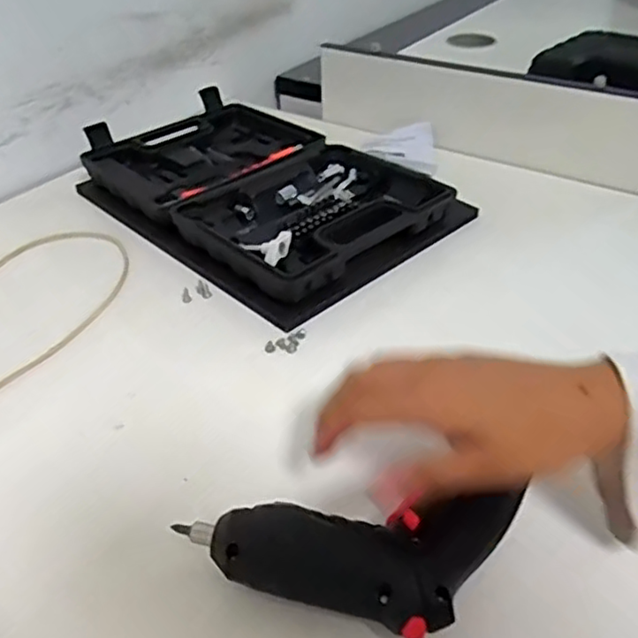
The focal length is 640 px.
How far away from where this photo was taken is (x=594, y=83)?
0.621 metres

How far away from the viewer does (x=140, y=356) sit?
466 mm

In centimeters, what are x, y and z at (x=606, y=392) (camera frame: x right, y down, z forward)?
(13.3, 3.4, 29.3)

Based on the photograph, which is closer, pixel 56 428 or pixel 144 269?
pixel 56 428

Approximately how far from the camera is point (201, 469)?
38.7 cm

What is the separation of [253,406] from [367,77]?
47.3cm

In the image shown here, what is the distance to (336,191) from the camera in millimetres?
621

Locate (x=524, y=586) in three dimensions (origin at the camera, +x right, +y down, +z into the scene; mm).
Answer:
(104, 135, 322)

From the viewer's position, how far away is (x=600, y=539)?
0.339m

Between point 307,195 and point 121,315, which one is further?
point 307,195

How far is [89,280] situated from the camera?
53.3 cm

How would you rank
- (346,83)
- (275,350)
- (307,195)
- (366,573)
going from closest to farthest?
(366,573)
(275,350)
(307,195)
(346,83)

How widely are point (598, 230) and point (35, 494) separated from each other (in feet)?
1.992

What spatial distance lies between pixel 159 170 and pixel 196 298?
0.697 feet

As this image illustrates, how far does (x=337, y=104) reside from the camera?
2.608 feet

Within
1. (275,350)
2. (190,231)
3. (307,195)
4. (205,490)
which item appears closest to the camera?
(205,490)

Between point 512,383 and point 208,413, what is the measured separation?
0.206 metres

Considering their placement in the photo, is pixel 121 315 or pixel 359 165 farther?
pixel 359 165

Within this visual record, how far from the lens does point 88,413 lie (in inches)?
16.73

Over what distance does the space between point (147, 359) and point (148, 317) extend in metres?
0.048

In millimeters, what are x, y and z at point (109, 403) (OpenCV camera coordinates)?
(-142, 57, 431)

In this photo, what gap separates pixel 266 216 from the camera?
1.971ft

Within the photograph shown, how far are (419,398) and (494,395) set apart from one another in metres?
0.035
